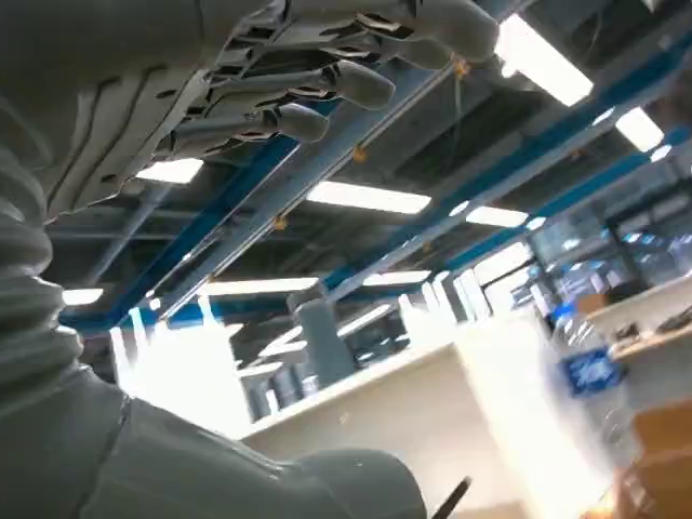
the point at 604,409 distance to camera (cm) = 55.8
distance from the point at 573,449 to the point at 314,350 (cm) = 46.3
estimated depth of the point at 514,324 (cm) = 60.9
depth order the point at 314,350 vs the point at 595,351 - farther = point at 314,350
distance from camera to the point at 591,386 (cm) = 55.4
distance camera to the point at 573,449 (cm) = 53.8
